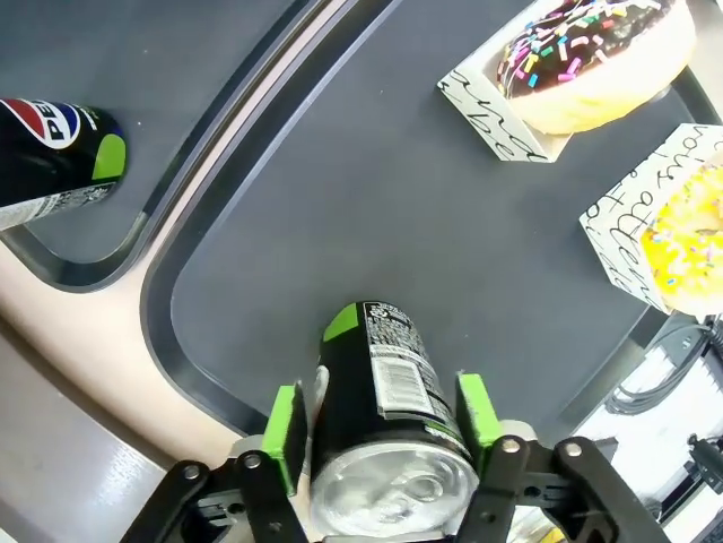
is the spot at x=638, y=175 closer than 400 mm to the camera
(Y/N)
Y
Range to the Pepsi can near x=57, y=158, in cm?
12 cm
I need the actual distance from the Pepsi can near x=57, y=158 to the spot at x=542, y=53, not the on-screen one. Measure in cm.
19 cm
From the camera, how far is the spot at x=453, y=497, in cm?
10 cm
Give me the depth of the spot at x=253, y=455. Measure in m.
0.10 m
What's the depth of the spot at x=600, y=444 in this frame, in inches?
18 in
